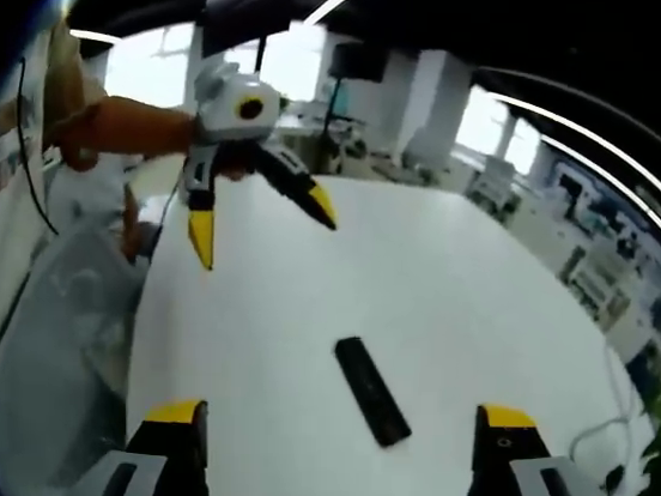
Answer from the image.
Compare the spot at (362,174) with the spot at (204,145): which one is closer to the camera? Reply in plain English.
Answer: Of the spot at (362,174) and the spot at (204,145), nearest the camera position is the spot at (204,145).
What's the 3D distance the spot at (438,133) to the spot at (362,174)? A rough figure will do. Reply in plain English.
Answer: The spot at (362,174) lies at a distance from the spot at (438,133) of about 7 feet.
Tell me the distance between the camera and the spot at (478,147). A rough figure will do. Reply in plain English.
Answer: Relative to the camera, the spot at (478,147) sits at a depth of 12 feet.
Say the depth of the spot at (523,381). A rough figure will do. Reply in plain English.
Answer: The spot at (523,381) lies at roughly 1 foot from the camera.
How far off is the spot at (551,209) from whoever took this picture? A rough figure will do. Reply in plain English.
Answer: Looking through the camera, the spot at (551,209) is about 6 feet away.
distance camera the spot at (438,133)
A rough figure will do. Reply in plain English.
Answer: The camera is separated from the spot at (438,133) by 11 feet.
